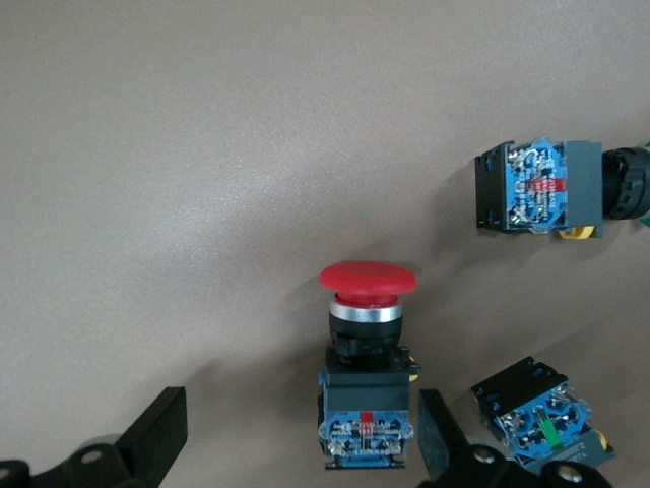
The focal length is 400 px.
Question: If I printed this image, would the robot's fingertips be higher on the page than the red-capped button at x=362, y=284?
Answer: no

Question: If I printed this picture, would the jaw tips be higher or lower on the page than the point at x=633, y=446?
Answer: higher

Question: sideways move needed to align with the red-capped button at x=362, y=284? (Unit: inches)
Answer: right by 0.9 in

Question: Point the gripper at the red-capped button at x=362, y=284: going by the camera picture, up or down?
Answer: up

